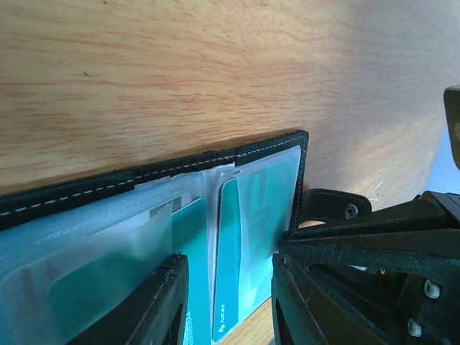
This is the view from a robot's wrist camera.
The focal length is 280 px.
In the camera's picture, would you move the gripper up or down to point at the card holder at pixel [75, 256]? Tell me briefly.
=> Up in the wrist-cam view.
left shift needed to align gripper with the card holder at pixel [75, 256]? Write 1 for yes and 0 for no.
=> 1
